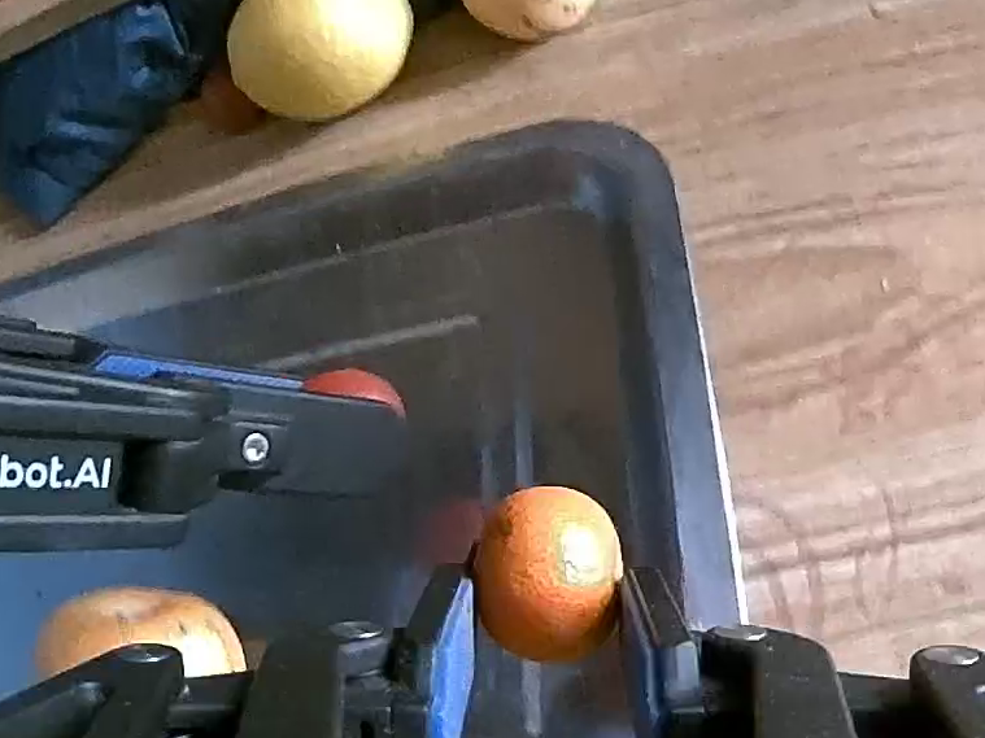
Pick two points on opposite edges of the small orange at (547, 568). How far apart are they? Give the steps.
True size ≈ 2.7 cm
Opposite edges: (547, 485), (547, 663)
Apparent size = 663 - 485 = 178 px
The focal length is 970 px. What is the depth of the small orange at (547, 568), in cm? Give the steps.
Depth = focal length * true size / apparent size = 970 * 2.7 / 178 = 14.7 cm
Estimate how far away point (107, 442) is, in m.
0.136
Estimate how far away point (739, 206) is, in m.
0.244
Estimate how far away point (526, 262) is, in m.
0.254
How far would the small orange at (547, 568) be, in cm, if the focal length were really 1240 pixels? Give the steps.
Depth = focal length * true size / apparent size = 1240 * 2.7 / 178 = 18.8 cm
